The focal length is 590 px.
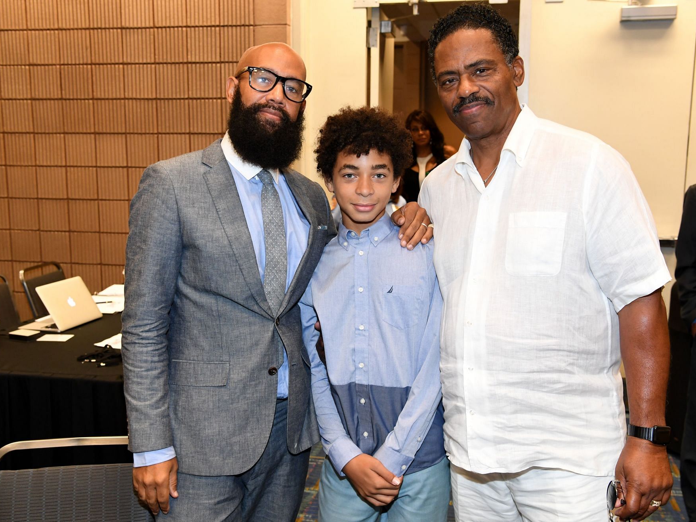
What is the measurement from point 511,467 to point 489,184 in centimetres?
71

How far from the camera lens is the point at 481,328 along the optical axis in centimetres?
146

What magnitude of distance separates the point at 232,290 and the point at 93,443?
1.76 feet

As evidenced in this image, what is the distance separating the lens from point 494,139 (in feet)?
5.25

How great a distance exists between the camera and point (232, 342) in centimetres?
156

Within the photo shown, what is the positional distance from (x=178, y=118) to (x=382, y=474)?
426cm

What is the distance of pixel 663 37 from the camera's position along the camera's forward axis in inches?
169

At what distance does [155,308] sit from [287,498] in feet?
2.35

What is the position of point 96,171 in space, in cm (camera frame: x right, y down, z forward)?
(-227, -80, 534)

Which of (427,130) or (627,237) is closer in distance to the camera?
(627,237)

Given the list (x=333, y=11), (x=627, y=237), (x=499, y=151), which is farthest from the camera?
(x=333, y=11)

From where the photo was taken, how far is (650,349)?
54.2 inches

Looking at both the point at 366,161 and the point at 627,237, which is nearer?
the point at 627,237

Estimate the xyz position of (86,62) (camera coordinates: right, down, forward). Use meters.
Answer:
(-2.26, -1.72, 5.15)

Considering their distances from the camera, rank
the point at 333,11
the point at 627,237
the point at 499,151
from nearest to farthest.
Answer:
the point at 627,237 < the point at 499,151 < the point at 333,11

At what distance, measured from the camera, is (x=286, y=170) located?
1.87 meters

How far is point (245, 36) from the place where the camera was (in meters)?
4.81

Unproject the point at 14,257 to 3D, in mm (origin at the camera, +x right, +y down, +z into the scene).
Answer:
(-3115, -32, 5563)

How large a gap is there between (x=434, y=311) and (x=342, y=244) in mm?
336

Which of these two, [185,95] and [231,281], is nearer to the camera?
[231,281]

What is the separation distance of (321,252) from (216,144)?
1.45 feet

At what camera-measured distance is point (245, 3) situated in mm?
4766

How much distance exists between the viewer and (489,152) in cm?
161
